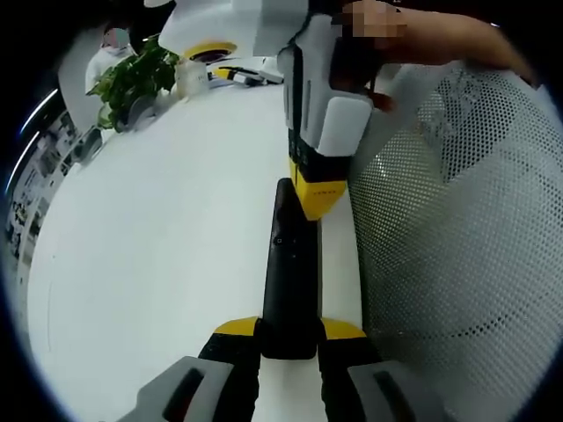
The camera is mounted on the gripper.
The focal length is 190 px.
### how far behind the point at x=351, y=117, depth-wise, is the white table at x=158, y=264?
77 mm.

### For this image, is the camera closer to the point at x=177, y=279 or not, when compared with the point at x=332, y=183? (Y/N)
N.

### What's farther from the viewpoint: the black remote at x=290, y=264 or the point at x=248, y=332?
The black remote at x=290, y=264.

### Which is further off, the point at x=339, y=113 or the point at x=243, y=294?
The point at x=243, y=294.

